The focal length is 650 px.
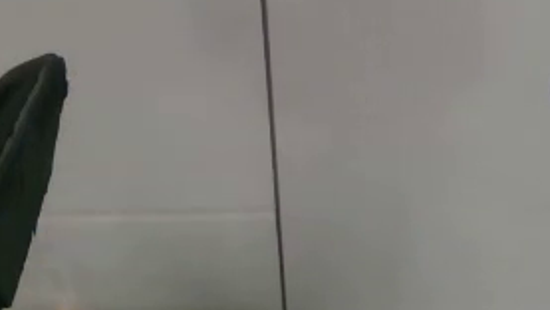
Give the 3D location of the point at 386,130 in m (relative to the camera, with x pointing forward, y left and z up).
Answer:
(0.370, -0.063, 0.015)

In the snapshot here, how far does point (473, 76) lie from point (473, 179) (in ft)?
0.263

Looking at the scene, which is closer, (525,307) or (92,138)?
(92,138)

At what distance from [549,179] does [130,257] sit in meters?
0.276

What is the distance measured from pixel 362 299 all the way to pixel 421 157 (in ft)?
0.457

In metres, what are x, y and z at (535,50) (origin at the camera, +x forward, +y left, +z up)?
(0.336, -0.136, 0.055)

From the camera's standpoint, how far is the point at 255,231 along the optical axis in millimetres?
429

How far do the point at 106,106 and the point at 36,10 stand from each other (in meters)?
0.067

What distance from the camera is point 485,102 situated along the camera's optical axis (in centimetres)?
35.8

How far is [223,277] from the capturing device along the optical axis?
46.1 cm

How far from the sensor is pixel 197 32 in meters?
0.316

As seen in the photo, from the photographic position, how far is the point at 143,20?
1.014 feet

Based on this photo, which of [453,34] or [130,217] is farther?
[130,217]

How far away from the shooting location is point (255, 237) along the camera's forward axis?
0.434 meters

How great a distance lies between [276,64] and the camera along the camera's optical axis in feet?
1.095

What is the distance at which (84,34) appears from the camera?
0.313 m

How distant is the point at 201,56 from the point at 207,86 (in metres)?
0.020

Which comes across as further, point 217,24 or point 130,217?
point 130,217

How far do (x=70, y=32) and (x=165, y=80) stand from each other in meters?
0.054

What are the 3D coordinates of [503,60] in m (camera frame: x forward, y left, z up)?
(0.338, -0.120, 0.050)

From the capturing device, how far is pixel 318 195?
1.332 ft
